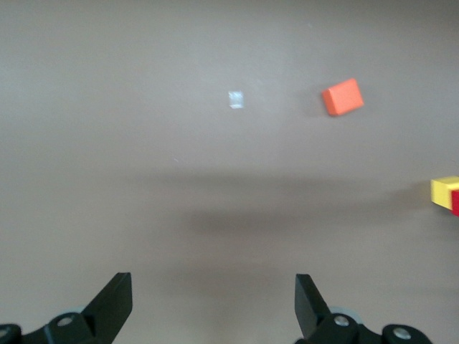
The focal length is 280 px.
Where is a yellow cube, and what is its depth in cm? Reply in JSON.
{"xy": [442, 186], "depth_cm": 54.1}
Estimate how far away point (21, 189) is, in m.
0.584
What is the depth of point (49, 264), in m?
0.618
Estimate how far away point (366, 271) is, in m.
0.606
